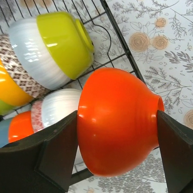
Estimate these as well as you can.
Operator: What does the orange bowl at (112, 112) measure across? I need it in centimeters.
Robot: 6.6 cm.
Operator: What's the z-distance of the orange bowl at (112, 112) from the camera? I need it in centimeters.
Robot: 12.8 cm.
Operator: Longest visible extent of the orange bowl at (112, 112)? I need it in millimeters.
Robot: 93 mm.
